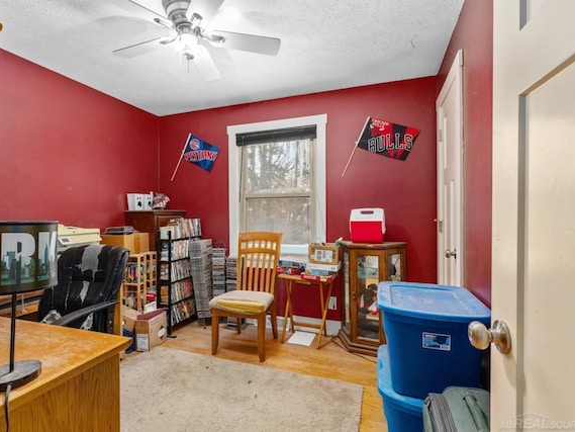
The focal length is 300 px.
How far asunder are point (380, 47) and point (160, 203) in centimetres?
277

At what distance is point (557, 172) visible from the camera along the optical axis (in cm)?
55

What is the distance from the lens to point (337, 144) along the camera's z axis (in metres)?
3.18

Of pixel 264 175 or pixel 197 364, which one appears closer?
pixel 197 364

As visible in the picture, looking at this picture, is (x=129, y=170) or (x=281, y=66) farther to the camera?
(x=129, y=170)

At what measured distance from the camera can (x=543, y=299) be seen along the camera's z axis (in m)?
0.59

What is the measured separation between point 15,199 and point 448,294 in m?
3.14

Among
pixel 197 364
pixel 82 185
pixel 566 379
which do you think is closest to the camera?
pixel 566 379

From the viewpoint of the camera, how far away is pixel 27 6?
1797mm

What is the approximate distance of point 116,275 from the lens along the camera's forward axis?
1903mm

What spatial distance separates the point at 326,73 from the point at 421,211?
157 cm

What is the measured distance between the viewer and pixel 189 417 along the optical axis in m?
1.81

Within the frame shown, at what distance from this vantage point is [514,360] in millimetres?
665

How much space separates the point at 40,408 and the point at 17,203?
222 centimetres

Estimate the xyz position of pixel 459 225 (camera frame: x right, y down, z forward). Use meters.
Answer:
(1.07, 0.06, 1.95)

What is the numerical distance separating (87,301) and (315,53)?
8.05 ft

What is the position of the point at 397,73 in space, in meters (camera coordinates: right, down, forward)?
(1.01, -1.31, 2.83)

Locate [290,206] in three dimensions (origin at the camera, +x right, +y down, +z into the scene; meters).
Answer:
(0.03, -0.10, 3.40)

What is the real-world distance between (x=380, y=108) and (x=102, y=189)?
9.71 ft

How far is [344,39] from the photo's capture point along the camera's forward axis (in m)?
2.28

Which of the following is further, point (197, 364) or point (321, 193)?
point (321, 193)

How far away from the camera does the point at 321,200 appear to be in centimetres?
323

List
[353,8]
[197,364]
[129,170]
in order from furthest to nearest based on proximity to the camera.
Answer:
[129,170]
[197,364]
[353,8]
